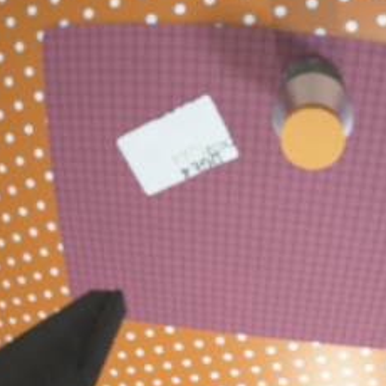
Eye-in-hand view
Of the bottle near x=312, y=121 and the card near x=178, y=145, the one sitting further away is the card.
distance from the card near x=178, y=145 to the bottle near x=312, y=121 is roughly 7.1 inches
The camera is separated from the surface at x=57, y=143 by 16.2 inches.
The z-distance from the camera to the surface at x=282, y=291 is 16.6 inches.
The estimated depth of the surface at x=291, y=326 from the camera is 17.2 inches.
Relative to the camera, the surface at x=334, y=215 sits at a depth of 15.1 inches.
Measured in 3D, the distance from the surface at x=334, y=215 to the surface at x=103, y=219 is 7.9 inches.
